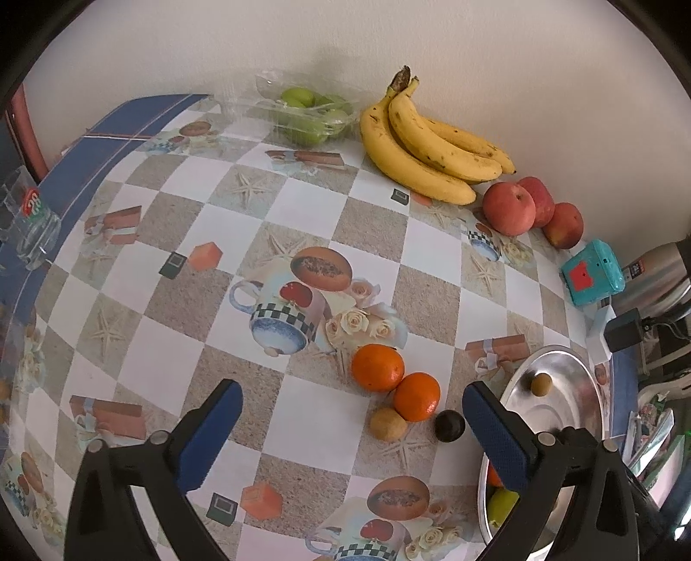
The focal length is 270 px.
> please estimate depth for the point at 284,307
approx. 7.9 inches
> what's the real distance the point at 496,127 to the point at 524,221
approx. 6.6 inches
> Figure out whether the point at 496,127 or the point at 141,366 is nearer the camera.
the point at 141,366
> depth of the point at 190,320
approx. 7.1 inches
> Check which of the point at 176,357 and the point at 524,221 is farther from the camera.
the point at 524,221
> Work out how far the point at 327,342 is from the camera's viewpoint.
approx. 7.8 inches
